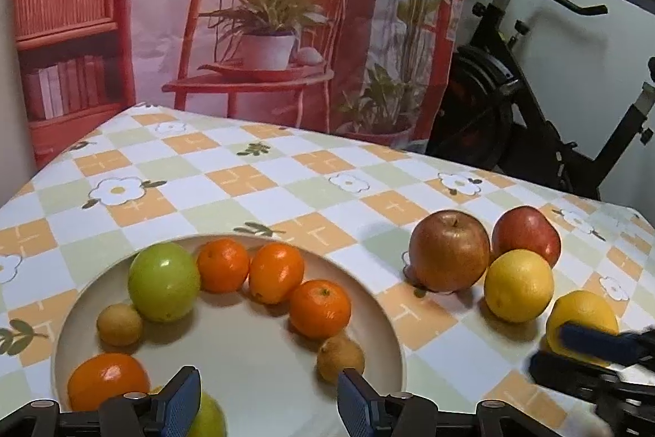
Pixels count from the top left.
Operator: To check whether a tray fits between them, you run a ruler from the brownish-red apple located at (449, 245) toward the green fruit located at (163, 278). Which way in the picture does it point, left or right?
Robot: left
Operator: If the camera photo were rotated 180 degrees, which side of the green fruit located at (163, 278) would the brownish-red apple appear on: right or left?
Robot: left
